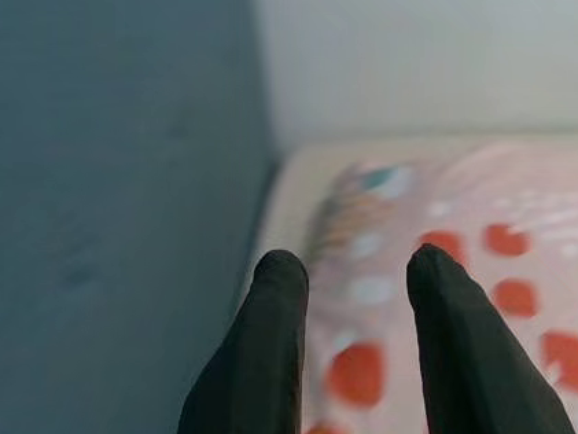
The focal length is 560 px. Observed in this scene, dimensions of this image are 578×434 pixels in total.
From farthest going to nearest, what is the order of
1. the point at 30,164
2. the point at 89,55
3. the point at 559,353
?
the point at 559,353 → the point at 89,55 → the point at 30,164

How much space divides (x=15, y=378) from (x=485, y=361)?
270mm

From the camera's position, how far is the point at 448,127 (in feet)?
3.127

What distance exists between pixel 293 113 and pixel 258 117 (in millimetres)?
101

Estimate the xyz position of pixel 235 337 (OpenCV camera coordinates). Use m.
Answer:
(-0.008, 0.017, 0.081)

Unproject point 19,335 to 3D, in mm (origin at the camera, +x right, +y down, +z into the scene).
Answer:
(-132, 58, 286)

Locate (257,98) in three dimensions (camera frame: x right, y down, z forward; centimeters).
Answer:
(-4.9, -18.7, 87.4)

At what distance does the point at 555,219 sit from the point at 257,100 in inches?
19.24

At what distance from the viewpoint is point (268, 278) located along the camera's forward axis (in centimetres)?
9.6

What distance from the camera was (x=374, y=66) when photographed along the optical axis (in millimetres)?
905

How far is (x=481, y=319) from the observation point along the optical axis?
80 mm

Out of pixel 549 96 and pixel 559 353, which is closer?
pixel 559 353

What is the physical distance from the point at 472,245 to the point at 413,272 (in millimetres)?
455

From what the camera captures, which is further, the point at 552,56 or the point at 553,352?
the point at 552,56

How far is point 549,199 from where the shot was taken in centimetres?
57.4

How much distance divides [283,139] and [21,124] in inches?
28.33

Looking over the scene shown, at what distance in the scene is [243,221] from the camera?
0.767m

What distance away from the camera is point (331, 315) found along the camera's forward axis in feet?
1.682

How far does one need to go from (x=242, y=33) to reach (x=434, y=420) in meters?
0.772

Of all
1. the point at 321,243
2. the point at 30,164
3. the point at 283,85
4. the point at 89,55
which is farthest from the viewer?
the point at 283,85

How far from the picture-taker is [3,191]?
0.902ft

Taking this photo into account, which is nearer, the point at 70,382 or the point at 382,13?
the point at 70,382

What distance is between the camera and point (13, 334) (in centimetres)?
28.1
